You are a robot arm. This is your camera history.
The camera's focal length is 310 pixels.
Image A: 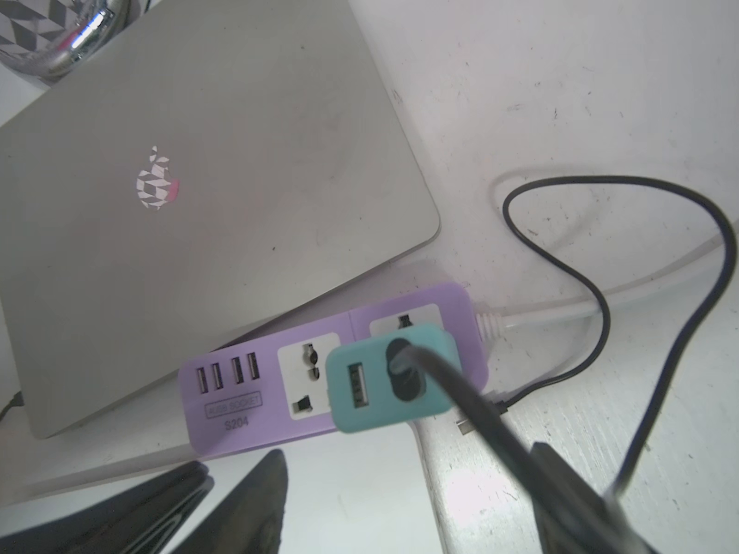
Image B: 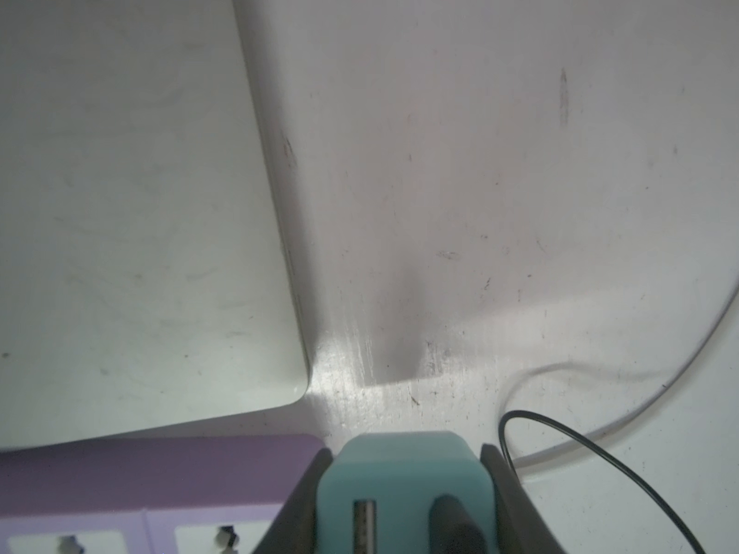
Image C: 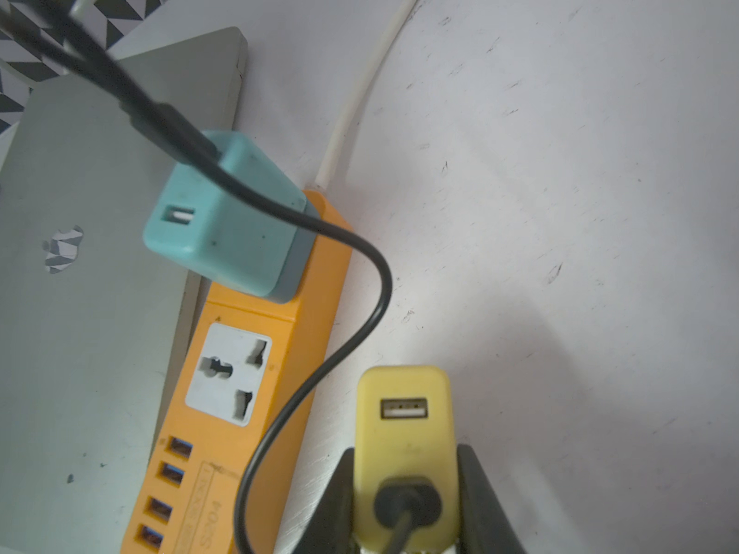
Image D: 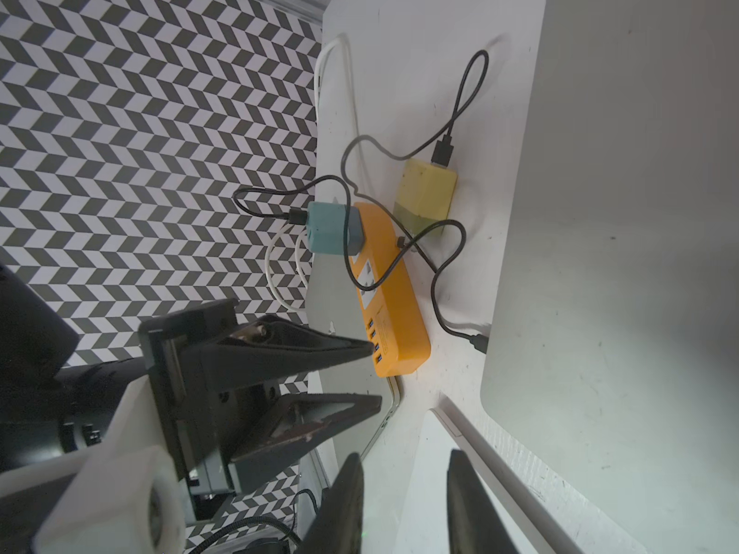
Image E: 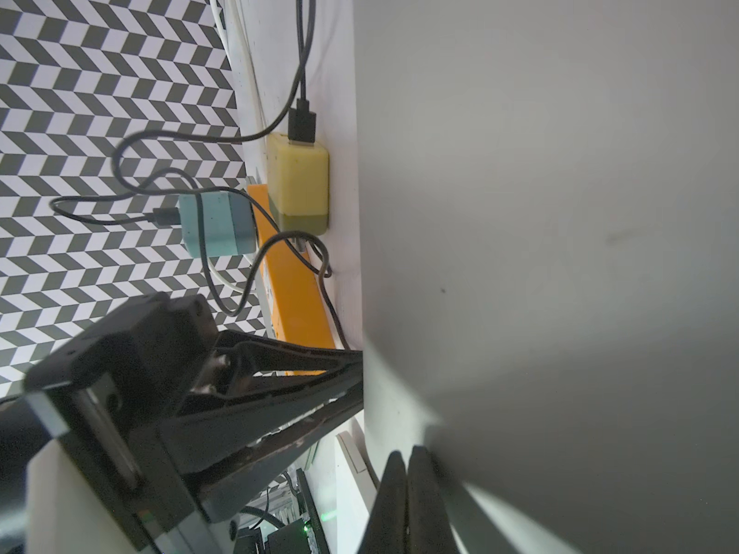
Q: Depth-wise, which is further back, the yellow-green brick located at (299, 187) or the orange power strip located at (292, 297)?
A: orange power strip
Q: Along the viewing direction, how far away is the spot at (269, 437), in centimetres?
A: 13.9
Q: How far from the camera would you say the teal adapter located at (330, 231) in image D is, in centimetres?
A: 27.3
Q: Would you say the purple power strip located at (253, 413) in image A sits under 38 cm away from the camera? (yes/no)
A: yes
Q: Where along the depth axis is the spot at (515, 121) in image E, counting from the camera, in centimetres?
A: 5.0
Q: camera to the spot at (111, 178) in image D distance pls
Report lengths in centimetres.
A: 50.3
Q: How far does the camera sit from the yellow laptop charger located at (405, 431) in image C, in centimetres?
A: 7.4
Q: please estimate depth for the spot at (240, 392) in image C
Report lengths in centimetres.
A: 12.5
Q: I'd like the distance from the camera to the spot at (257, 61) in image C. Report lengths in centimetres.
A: 23.0
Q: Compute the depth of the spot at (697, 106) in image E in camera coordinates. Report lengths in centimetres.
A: 3.5
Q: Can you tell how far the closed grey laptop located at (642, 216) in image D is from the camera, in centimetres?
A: 10.7
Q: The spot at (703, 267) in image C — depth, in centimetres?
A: 12.1
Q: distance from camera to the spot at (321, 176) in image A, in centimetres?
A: 17.9
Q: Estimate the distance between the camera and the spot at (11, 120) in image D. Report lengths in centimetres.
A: 44.3
